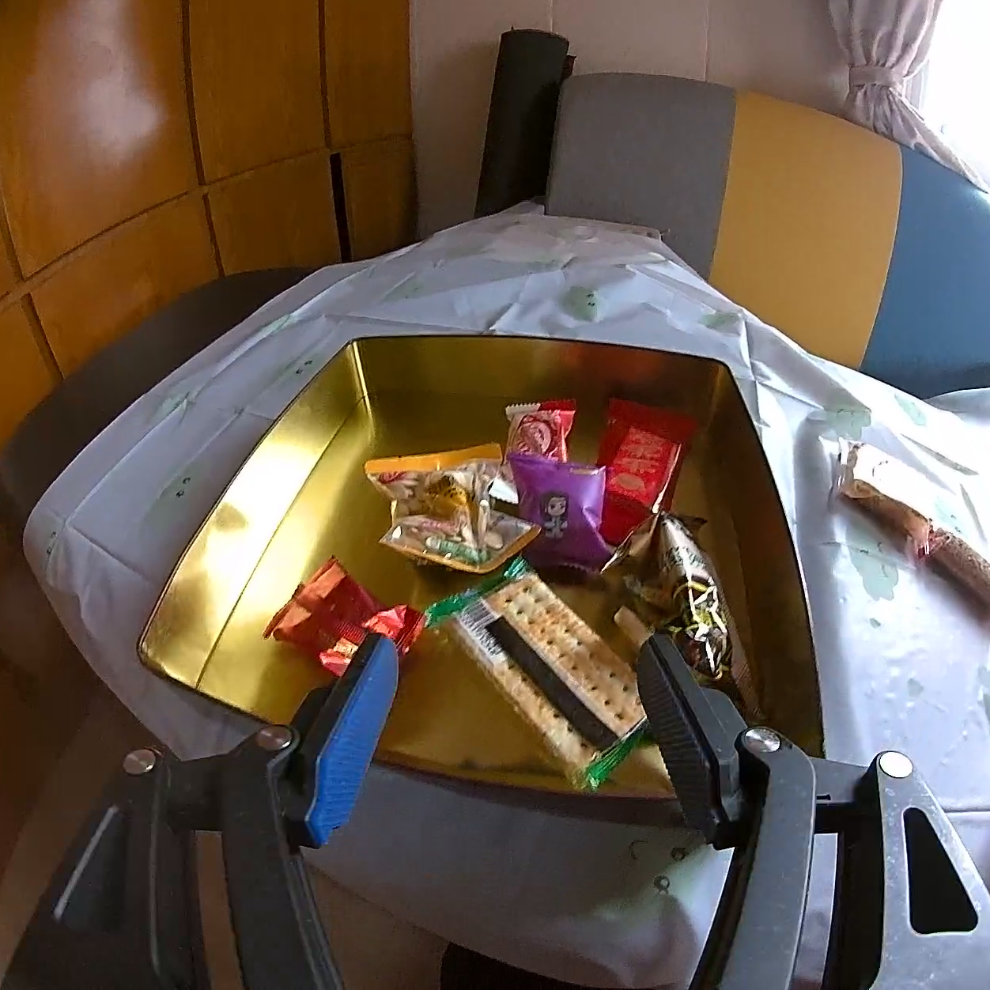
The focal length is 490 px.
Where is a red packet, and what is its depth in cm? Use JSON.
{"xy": [644, 442], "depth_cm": 29.4}
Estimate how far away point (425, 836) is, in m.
0.163
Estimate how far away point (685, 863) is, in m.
0.146
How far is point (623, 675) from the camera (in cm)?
18.0
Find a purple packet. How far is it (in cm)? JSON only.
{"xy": [561, 495], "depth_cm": 24.1}
